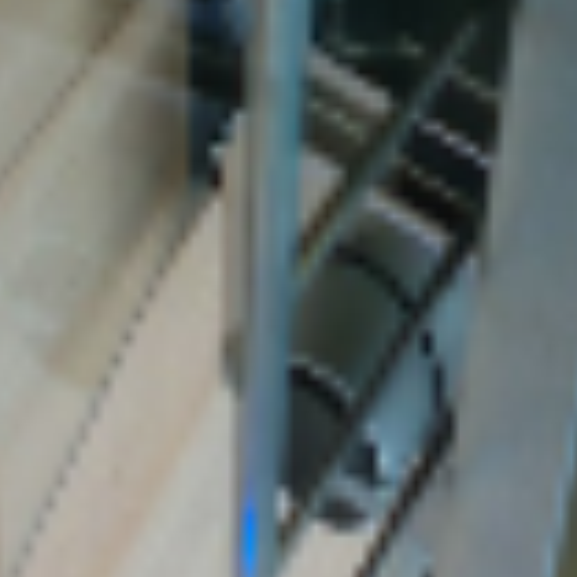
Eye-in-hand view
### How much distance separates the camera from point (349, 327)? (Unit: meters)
About 0.275m from the camera.

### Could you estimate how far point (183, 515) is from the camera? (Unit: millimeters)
389mm or so.

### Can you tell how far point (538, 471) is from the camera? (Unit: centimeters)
Its depth is about 13.8cm.

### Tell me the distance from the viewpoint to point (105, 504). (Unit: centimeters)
Estimated at 34.0cm.

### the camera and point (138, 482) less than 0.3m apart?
no

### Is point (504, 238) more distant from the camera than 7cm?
yes

